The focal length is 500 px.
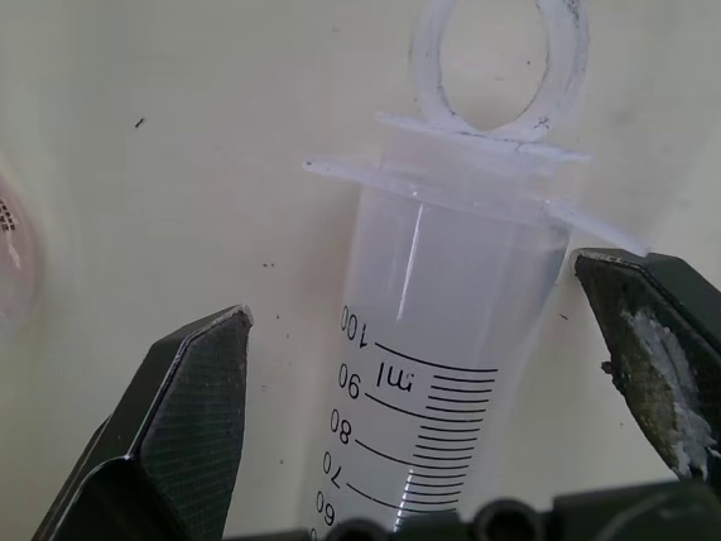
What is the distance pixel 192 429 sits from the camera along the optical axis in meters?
0.073

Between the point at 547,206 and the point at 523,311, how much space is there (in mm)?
19

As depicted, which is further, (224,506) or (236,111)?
(236,111)

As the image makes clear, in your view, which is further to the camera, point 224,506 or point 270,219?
point 270,219

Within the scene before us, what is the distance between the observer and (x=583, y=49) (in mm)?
88

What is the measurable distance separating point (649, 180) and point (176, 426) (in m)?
0.097

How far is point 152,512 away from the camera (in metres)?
0.063

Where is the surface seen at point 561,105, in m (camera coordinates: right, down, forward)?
(0.038, -0.031, 0.092)

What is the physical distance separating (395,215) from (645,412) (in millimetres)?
51

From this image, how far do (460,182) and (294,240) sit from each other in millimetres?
44

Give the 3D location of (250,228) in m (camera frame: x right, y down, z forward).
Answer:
(-0.024, -0.009, 0.109)

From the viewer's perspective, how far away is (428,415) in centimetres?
8.9

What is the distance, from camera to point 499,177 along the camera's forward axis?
78mm

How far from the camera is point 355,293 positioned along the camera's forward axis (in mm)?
88

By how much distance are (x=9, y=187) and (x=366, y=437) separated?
10.2 cm

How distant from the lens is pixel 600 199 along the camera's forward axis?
9.9cm

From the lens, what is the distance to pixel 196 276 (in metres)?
0.113

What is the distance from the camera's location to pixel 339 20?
9.4cm

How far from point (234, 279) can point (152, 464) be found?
54 millimetres

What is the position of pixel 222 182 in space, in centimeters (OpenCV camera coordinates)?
(-3.0, -1.9, 10.7)
